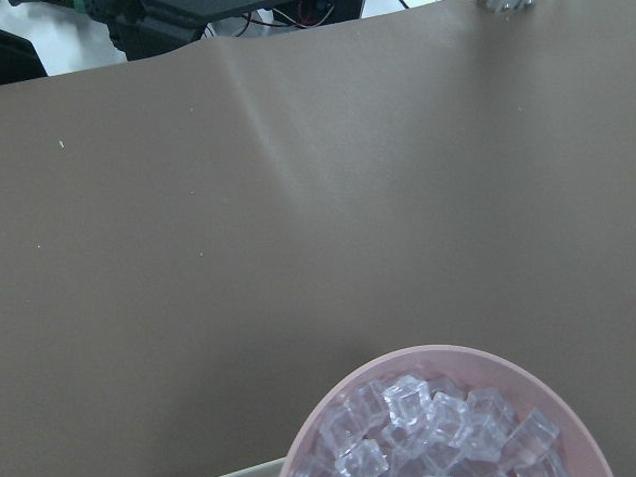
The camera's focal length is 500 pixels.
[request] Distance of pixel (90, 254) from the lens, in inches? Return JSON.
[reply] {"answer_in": 15.8}
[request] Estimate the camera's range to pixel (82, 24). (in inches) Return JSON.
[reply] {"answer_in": 24.4}
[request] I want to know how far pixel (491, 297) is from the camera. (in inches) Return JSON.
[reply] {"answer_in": 17.0}
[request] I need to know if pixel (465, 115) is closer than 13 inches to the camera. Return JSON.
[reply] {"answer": false}
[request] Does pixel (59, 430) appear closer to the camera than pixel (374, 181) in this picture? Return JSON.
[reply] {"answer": true}
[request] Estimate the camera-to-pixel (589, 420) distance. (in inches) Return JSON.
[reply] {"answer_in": 15.8}
